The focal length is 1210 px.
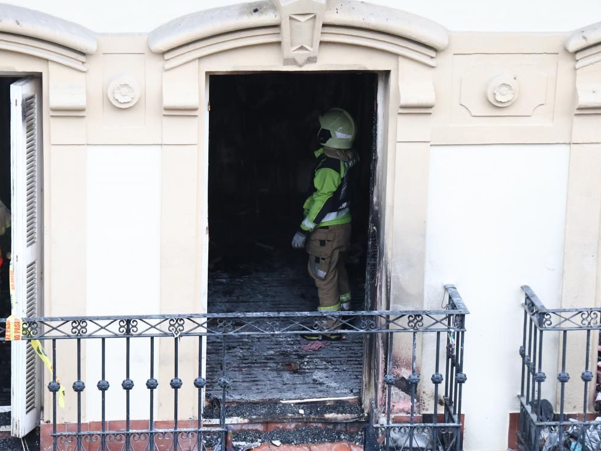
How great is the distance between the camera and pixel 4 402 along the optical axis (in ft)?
28.6

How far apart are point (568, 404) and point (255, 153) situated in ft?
21.1

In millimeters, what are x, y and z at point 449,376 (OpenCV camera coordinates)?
(963, 976, 7855)

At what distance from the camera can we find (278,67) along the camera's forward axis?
7.46 meters

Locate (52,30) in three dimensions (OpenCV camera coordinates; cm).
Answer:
(-148, -116, 716)

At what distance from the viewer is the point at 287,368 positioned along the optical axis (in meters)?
9.24

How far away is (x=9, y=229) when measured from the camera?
9.16 meters

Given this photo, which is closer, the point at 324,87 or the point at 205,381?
the point at 205,381

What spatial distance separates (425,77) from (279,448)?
2649 millimetres

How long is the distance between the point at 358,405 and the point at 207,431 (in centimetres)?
137

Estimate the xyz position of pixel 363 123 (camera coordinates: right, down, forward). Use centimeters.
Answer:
(64, -104, 1236)

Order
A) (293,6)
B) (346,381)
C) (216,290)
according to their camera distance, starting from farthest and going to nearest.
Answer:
(216,290)
(346,381)
(293,6)

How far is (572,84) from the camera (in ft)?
25.1

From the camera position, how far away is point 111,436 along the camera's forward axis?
7828 millimetres

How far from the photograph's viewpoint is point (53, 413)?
767 cm

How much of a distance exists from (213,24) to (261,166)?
260 inches

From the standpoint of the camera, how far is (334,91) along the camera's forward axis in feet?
43.2

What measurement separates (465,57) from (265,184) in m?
6.36

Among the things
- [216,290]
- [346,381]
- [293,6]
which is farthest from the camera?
[216,290]

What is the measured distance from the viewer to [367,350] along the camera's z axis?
8334mm

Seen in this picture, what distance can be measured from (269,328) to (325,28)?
3.56m
